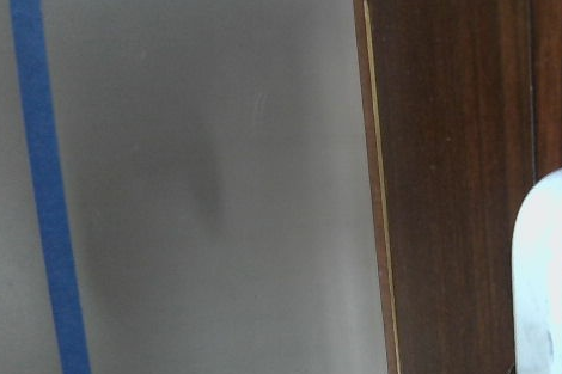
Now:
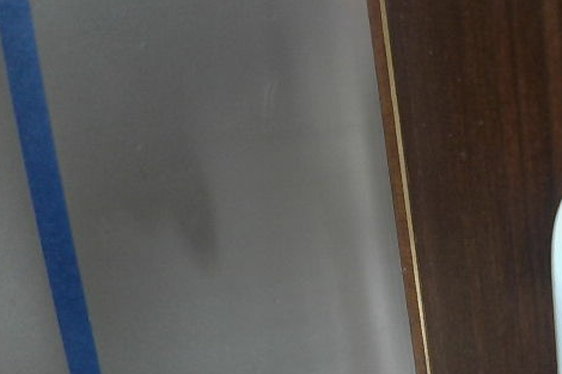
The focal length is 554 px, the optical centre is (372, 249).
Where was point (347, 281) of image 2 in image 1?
[325, 281]
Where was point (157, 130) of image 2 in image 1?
[152, 133]
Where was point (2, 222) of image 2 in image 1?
[6, 210]
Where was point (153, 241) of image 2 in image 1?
[144, 235]
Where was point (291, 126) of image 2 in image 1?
[278, 134]
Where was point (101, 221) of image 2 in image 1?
[96, 214]
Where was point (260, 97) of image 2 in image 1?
[250, 106]
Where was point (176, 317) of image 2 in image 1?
[161, 306]
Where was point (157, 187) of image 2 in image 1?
[150, 184]
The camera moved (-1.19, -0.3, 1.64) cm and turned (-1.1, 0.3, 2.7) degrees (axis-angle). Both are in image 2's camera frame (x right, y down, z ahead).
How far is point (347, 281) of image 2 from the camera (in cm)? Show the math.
Match in image 1: (325, 281)
Lens distortion: small
Without the rotation = (325, 281) rotated by (1.1, -0.3, -2.7) degrees = (323, 273)
Disparity in x = 323 - 347 = -24 px
Pixels from centre = 323 - 372 = -49 px
Depth = (focal length * move right - pixels from centre * move ahead) / disparity = (554 * (-1.19) - (-49) * 1.64) / (-24) = (-659.26 - (-80.36)) / (-24) = -578.9 / (-24) = 24.1 cm
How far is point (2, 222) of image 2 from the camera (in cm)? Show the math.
Match in image 1: (6, 210)
Lens distortion: small
Without the rotation = (6, 210) rotated by (1.1, -0.3, -2.7) degrees = (0, 217)
Disparity in y = 217 - 222 = -5 px, too small to triangulate
Estimated depth ~ 18.9 cm
